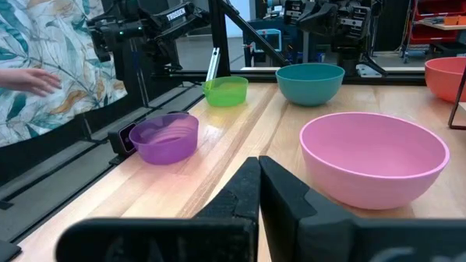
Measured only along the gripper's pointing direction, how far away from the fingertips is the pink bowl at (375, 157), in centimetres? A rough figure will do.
About 21 cm, forward only.
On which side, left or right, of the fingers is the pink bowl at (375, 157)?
I'd say right.
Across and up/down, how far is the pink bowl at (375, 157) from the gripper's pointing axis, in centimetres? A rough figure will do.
Shift 18 cm right and 11 cm down.
